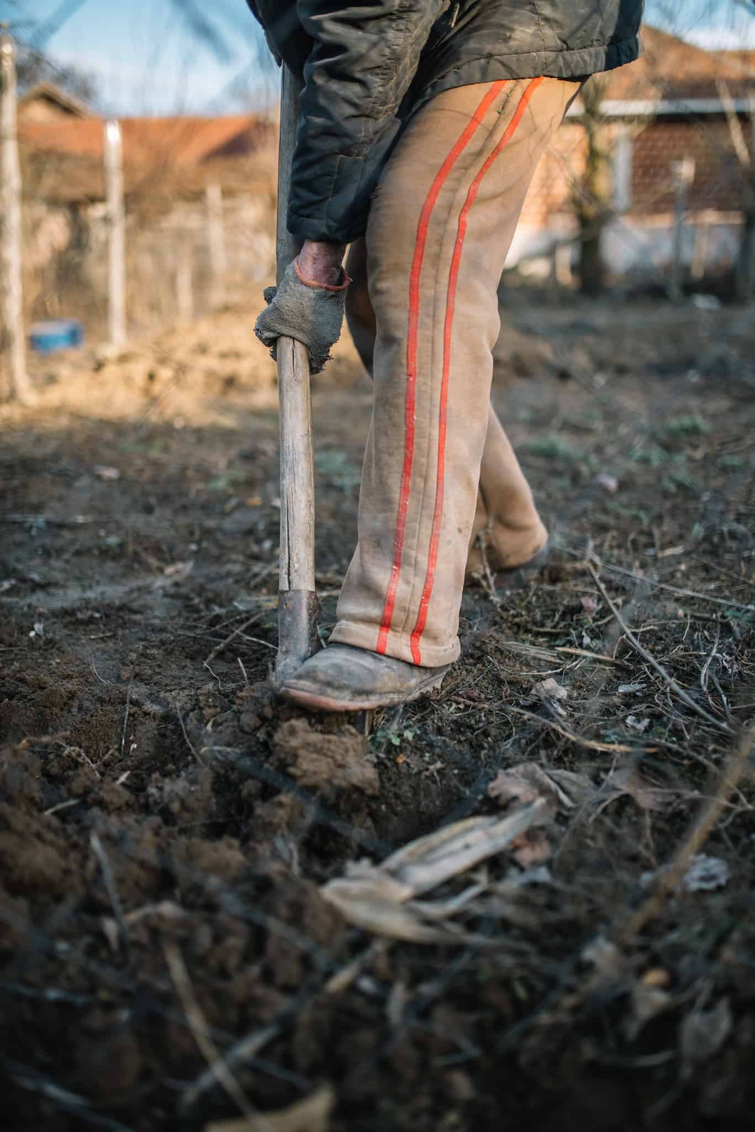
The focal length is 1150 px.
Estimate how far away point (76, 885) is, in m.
1.347
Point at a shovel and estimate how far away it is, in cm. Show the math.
Pixel: (293, 441)
Edges: (284, 66), (298, 664)
Size in the image = √((298 - 284)² + (664 - 66)²) = 598 px
True size ≈ 91.0 cm
Distance = focal length · true size / size in the image = 1150 · 91.0 / 598 = 175.0 cm
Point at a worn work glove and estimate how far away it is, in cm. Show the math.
Pixel: (304, 315)
Edges: (281, 279), (330, 356)
Size in the image = √((330 - 281)² + (356 - 279)²) = 91 px
True size ≈ 13.4 cm
Distance = focal length · true size / size in the image = 1150 · 13.4 / 91 = 169.3 cm
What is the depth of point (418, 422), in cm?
163.6
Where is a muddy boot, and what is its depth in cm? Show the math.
Pixel: (358, 680)
Edges: (283, 685), (442, 678)
Size in the image = √((442 - 283)² + (685 - 678)²) = 159 px
True size ≈ 22.3 cm
Distance = focal length · true size / size in the image = 1150 · 22.3 / 159 = 161.3 cm
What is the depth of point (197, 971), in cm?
124.6
